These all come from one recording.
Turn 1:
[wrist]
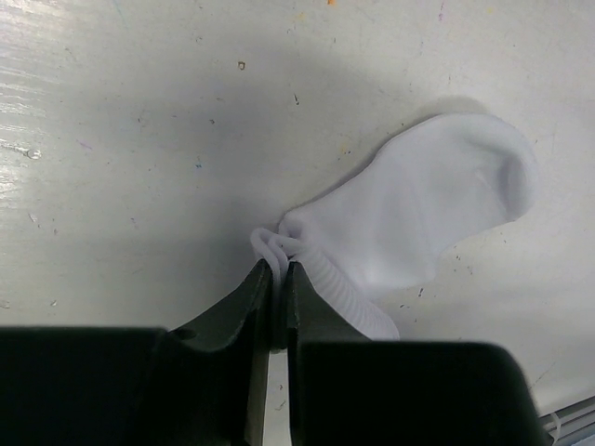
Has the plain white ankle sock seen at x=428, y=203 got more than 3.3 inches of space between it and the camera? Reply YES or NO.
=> YES.
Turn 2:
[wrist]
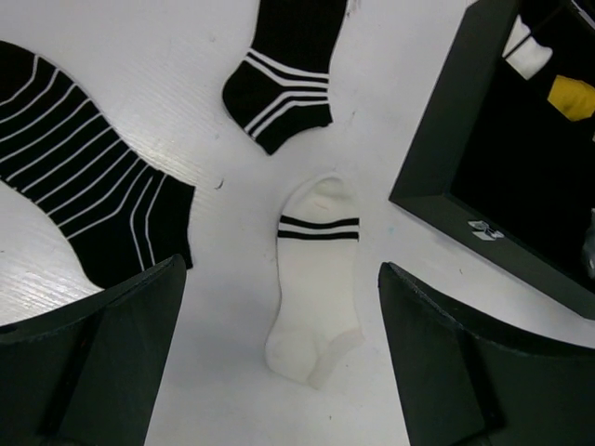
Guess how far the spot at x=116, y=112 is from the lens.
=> Close to 10.9 inches.
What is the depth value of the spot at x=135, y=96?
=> Approximately 11.1 inches.
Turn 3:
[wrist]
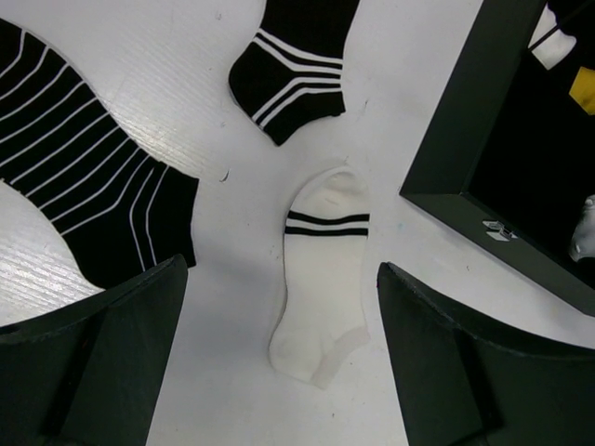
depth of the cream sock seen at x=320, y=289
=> It's roughly 12.7 inches from the lens.
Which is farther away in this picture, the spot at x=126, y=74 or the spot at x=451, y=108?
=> Looks like the spot at x=451, y=108.
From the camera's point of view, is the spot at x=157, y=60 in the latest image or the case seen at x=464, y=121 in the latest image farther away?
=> The case seen at x=464, y=121 in the latest image is more distant.
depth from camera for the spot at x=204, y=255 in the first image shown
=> Looks like 6.1 inches.
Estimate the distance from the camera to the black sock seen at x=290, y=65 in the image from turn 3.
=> 11.6 inches, roughly.
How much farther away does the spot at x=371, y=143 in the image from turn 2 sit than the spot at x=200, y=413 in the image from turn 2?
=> 2.2 inches behind.
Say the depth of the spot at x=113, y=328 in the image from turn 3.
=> 3.6 inches or so.
